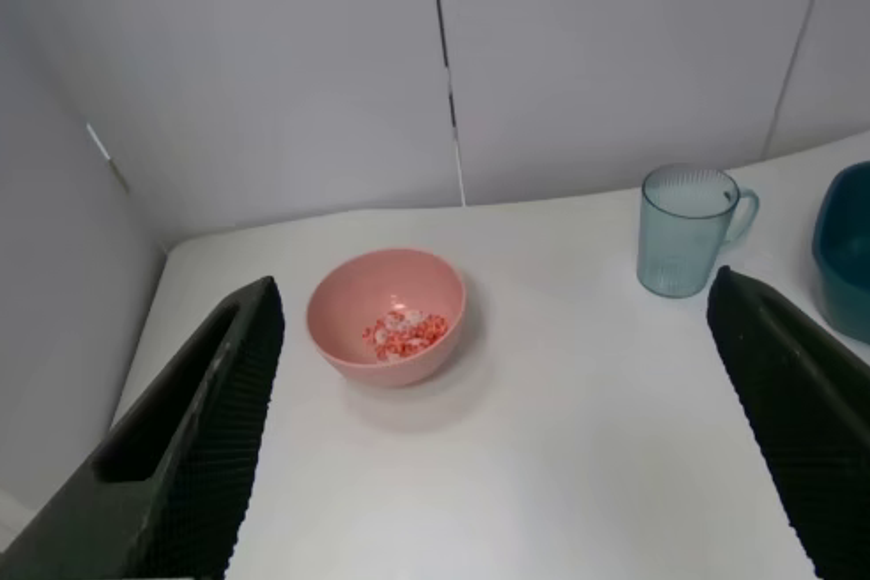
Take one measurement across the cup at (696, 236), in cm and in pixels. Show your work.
Real span ≈ 12.0 cm
Opposite edges: (692, 294), (702, 168)
Span in the image = √((702 - 692)² + (294 - 168)²) = 126 px
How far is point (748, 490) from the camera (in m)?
0.43
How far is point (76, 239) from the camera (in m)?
0.57
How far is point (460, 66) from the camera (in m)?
0.63
